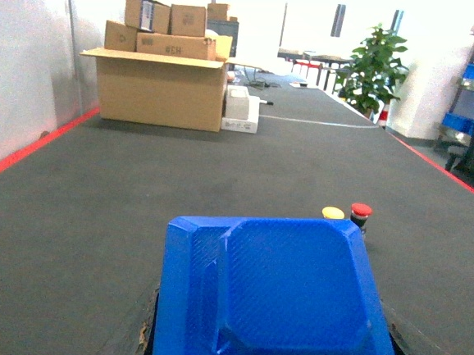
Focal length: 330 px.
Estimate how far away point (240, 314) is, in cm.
6.4
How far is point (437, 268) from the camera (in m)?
0.610
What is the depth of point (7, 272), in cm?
50.3
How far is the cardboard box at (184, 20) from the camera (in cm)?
114.6
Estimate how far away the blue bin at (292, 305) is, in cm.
7.0
